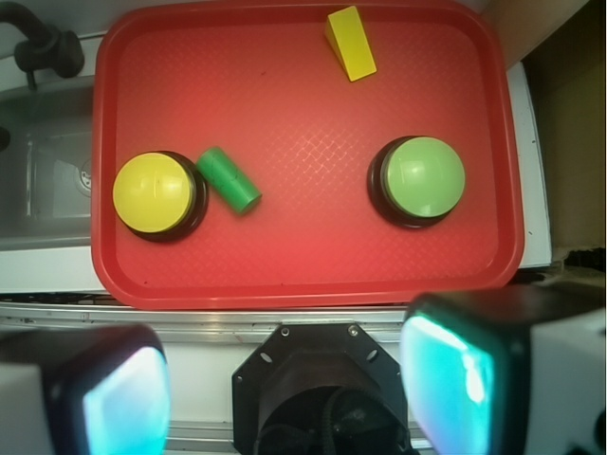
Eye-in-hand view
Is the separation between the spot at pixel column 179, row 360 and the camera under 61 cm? yes
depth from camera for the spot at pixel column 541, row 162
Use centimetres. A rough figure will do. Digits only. 33
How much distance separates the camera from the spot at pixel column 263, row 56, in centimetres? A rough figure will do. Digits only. 32
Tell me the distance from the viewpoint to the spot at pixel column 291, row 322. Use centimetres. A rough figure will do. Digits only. 30
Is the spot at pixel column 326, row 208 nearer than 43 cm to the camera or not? yes
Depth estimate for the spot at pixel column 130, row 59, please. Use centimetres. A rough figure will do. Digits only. 32
